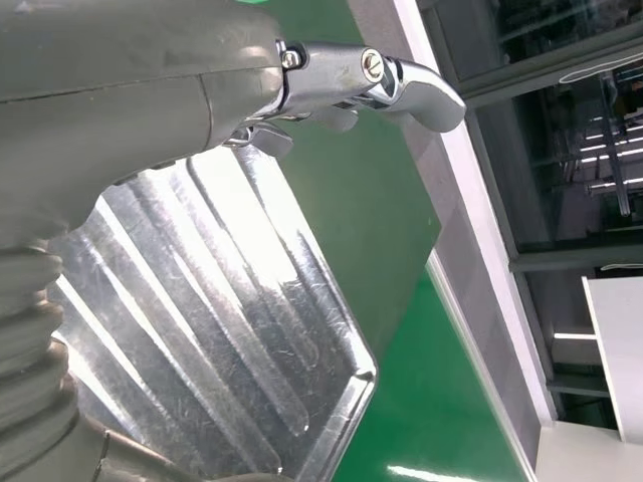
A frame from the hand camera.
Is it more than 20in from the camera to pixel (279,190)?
No
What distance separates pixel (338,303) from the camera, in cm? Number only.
38.4
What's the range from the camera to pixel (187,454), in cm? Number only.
25.0
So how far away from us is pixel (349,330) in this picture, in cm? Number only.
39.2
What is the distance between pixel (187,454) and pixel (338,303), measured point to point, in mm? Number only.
178
